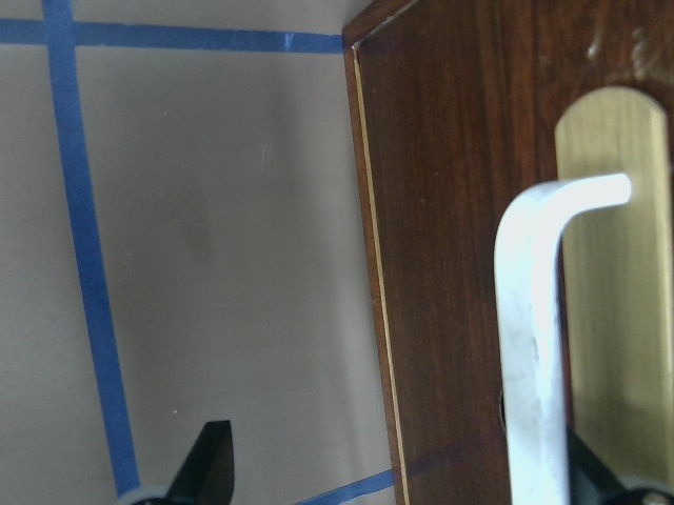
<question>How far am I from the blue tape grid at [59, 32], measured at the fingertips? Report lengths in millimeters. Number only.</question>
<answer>202</answer>
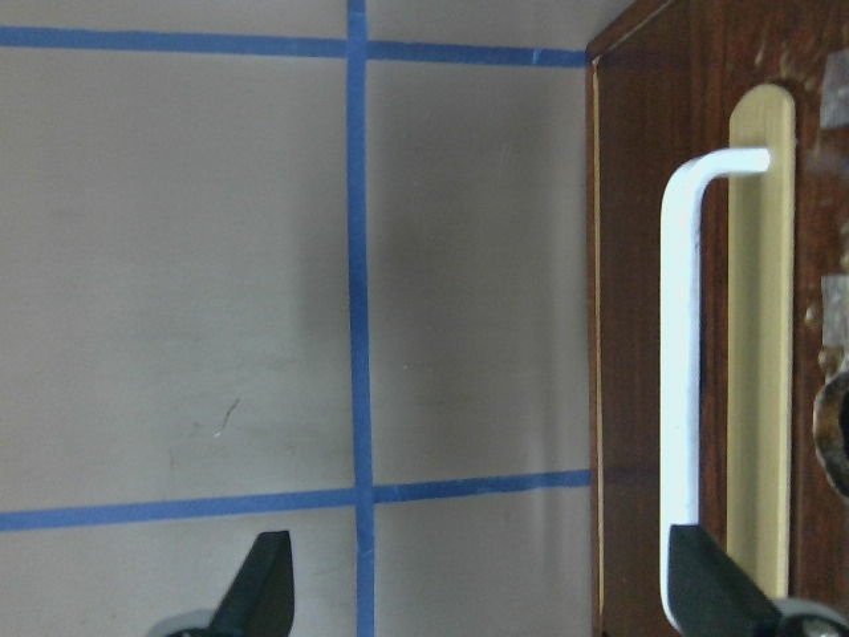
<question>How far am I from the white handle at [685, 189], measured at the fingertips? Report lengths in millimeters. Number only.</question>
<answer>131</answer>
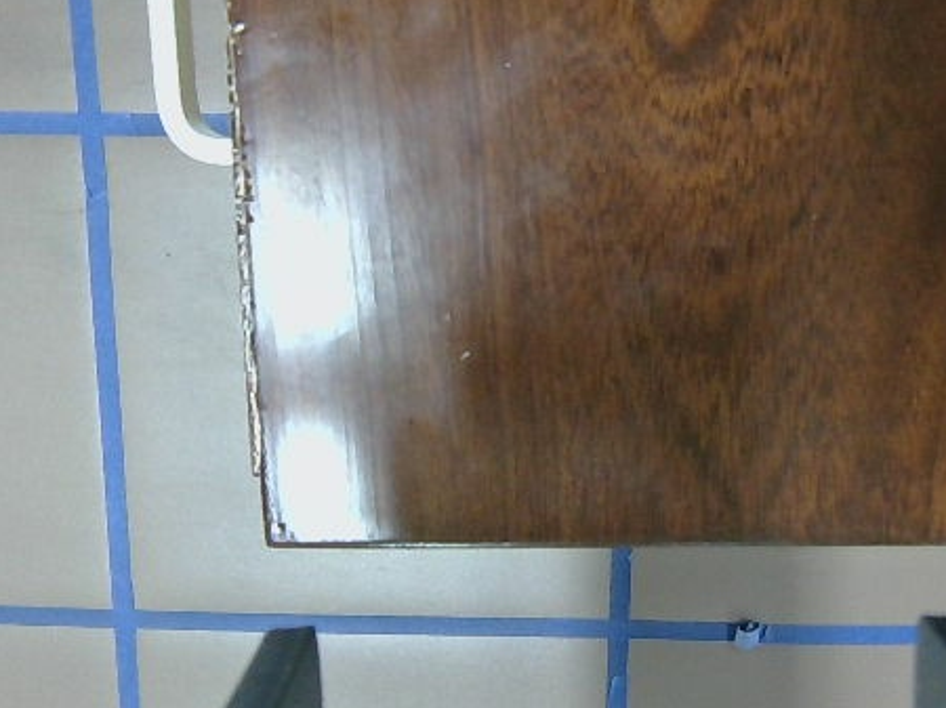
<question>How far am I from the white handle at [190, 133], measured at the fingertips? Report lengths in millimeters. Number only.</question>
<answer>188</answer>
